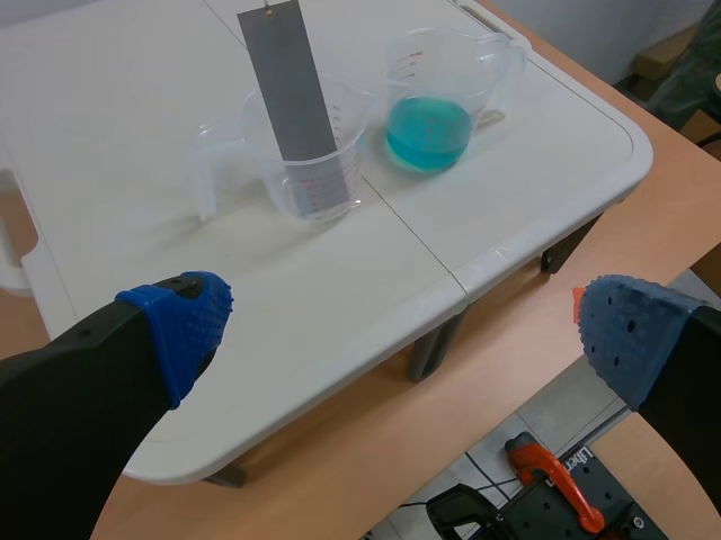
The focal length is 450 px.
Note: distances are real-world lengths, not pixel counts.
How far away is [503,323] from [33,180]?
0.533m

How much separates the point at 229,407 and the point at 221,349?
0.140 ft

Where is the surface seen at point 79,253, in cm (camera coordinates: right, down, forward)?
(-22.5, -2.0, 34.7)

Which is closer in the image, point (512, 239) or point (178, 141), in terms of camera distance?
point (512, 239)

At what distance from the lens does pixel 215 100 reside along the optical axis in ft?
1.470

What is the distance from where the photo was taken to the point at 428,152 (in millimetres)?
390

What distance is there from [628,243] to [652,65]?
2110mm

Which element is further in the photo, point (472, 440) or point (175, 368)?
point (472, 440)

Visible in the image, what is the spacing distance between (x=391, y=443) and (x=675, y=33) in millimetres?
2774

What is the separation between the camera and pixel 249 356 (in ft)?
1.030

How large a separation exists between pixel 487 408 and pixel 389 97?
1.202 feet

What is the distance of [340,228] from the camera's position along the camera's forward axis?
37.1cm

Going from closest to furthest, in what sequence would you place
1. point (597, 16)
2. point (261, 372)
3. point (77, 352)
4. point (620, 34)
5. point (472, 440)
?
point (77, 352) → point (261, 372) → point (472, 440) → point (597, 16) → point (620, 34)

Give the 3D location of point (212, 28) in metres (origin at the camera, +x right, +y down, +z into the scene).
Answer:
(-0.176, -0.290, 0.507)

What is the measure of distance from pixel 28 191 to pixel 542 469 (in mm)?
566

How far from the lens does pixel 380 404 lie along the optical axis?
0.523 metres

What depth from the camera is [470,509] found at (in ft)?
1.504

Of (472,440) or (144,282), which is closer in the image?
(144,282)

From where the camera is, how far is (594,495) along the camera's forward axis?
18.19 inches

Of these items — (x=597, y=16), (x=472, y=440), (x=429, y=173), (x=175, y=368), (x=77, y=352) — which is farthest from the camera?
(x=597, y=16)

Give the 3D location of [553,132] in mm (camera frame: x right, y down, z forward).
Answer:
(189, -146, 439)

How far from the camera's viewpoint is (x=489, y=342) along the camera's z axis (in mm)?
570

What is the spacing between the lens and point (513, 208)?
1.274 ft
